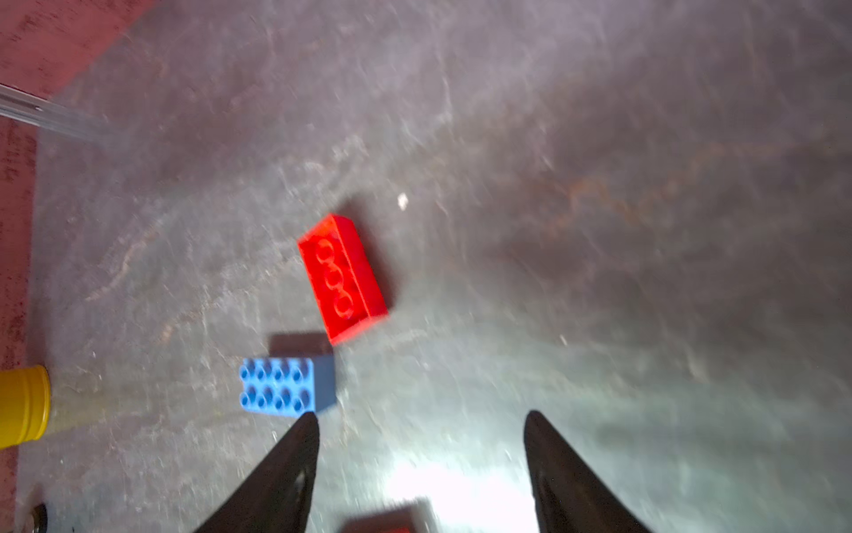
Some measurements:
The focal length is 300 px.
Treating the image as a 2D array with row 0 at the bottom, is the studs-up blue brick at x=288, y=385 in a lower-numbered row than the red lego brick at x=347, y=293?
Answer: yes
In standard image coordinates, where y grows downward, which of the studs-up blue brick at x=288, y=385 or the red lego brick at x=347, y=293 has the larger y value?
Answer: the studs-up blue brick
